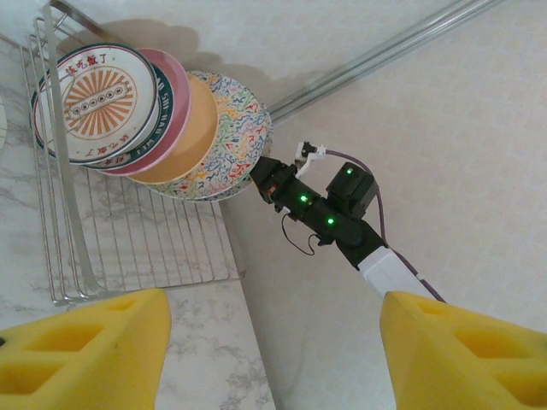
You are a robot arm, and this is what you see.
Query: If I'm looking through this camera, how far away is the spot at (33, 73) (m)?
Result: About 0.463 m
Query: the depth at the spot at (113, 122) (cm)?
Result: About 44.2 cm
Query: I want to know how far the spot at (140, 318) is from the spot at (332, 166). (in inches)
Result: About 29.3 in
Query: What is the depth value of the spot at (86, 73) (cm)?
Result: About 46.7 cm
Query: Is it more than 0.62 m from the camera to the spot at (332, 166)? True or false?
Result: True
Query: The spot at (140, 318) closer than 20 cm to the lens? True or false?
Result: True
